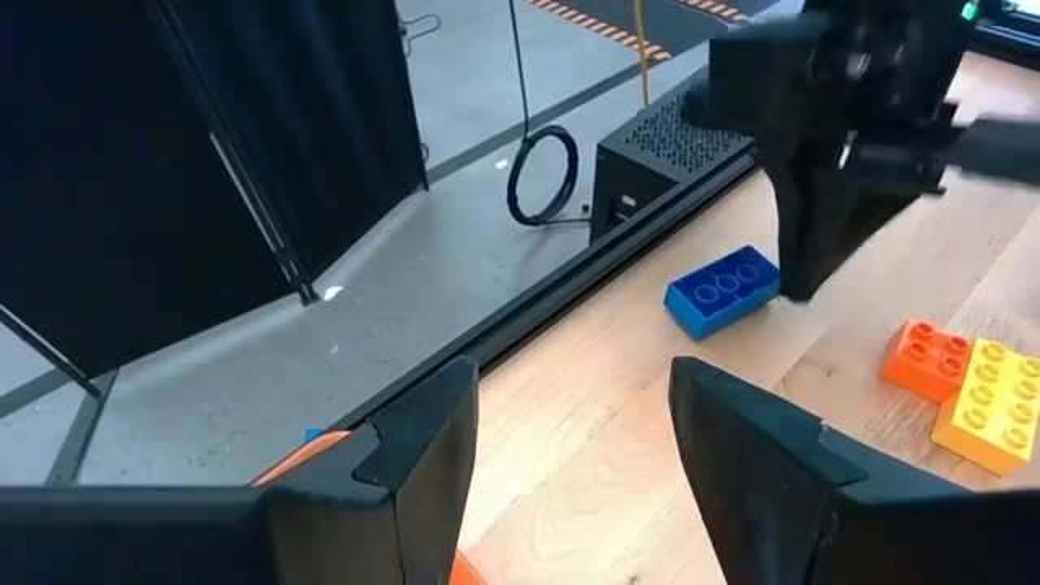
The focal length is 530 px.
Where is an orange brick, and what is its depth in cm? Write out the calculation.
Pixel: (927, 356)
Opposite edges: (913, 391), (939, 330)
Apparent size = √((939 − 913)² + (391 − 330)²) = 66 px
Actual size ≈ 3.7 cm
Depth = focal length × actual size ÷ apparent size = 530 × 3.7 ÷ 66 = 29.7 cm
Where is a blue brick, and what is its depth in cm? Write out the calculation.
Pixel: (719, 290)
Opposite edges: (708, 265), (738, 319)
Apparent size = √((738 − 708)² + (319 − 265)²) = 62 px
Actual size ≈ 3.6 cm
Depth = focal length × actual size ÷ apparent size = 530 × 3.6 ÷ 62 = 30.8 cm
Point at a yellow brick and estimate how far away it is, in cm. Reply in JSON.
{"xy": [990, 408], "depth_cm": 25.4}
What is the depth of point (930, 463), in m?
0.255
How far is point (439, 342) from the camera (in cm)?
129.5
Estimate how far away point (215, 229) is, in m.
1.154
